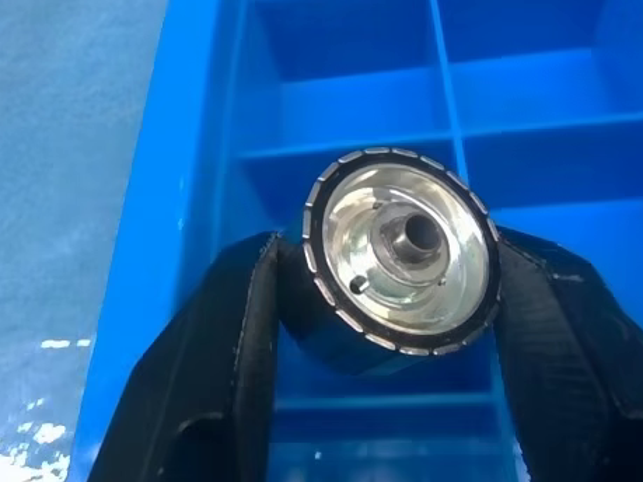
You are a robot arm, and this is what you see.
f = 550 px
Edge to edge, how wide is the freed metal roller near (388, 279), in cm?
Around 3.8 cm.

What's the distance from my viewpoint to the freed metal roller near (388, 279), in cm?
Around 9.2 cm.

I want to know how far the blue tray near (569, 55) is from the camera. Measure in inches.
Around 7.0 in.

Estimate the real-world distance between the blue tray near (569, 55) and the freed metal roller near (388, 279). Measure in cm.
Around 12.7 cm.

